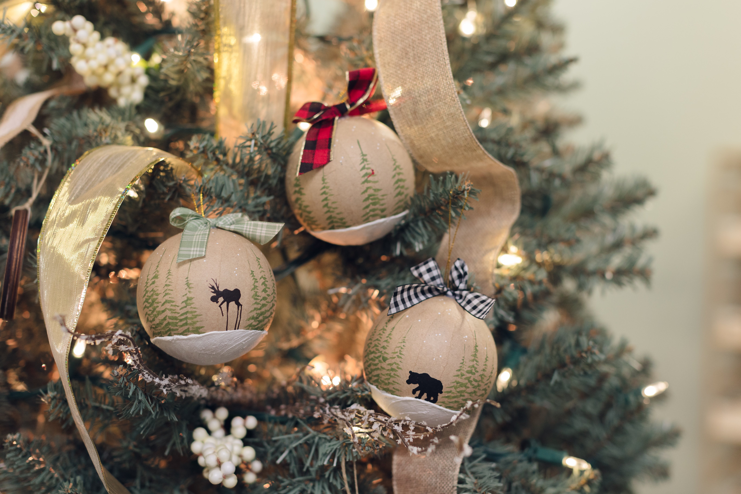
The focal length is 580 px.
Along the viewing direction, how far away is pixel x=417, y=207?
0.468 m

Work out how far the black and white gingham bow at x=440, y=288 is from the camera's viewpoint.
0.436 m

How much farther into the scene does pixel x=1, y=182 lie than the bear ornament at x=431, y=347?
0.072 m

